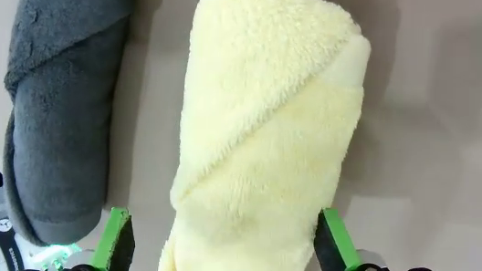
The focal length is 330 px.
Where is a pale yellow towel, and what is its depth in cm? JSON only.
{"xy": [263, 144], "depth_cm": 12.0}
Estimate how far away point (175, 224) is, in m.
0.15
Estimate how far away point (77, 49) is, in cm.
18.8
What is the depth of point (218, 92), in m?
0.12
